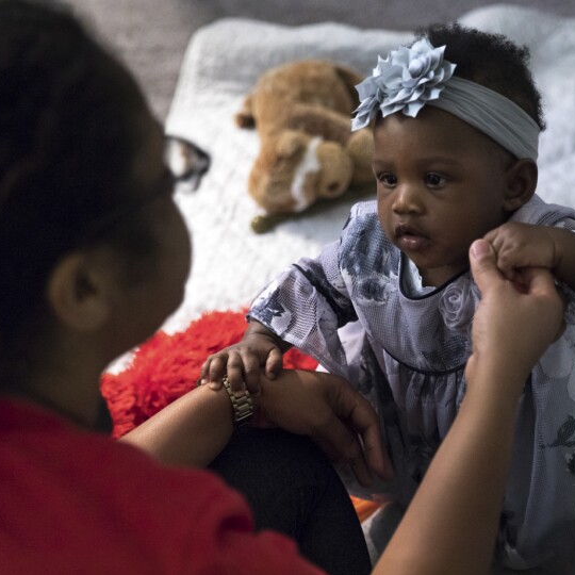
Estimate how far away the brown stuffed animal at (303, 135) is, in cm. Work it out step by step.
Edges: (299, 60), (299, 213)
Actual size ≈ 26.9 cm
Size in pixels = 213 - 60 = 153 px
Focal length ≈ 960 px
Depth = focal length × actual size / size in pixels = 960 × 26.9 / 153 = 168.8 cm
